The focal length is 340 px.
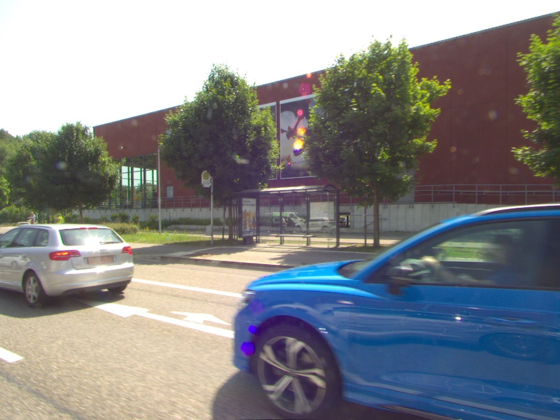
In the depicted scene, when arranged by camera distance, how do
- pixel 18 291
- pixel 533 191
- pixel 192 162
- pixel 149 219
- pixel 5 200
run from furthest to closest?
pixel 5 200 > pixel 149 219 > pixel 533 191 > pixel 192 162 > pixel 18 291

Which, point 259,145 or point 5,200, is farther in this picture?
point 5,200

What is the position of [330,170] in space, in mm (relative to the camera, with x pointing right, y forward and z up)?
(1869, 12876, 1409)

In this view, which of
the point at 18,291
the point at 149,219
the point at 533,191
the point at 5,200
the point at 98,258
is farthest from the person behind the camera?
the point at 5,200

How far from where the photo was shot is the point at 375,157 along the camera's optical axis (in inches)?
551

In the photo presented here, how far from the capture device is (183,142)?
49.9ft

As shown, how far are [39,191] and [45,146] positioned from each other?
4.67m

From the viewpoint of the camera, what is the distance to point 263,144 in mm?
16116

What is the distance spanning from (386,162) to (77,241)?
36.5 ft

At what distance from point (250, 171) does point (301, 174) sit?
12.3 metres

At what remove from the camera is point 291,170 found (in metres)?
28.8

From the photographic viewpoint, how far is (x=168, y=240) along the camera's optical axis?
60.4ft

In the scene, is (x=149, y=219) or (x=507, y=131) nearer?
(x=507, y=131)

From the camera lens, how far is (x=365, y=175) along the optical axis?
12472mm

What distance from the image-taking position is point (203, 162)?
616 inches

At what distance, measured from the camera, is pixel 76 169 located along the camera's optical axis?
79.8ft

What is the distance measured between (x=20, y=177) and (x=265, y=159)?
22749mm

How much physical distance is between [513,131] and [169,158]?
19.9 meters

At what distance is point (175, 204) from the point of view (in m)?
33.7

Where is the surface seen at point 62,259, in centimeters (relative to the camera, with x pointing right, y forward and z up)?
(-369, 574, -80)

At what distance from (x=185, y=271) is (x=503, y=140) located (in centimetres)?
2056

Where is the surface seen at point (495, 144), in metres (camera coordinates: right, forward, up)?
(13.15, 21.36, 3.86)

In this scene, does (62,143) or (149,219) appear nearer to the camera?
(62,143)
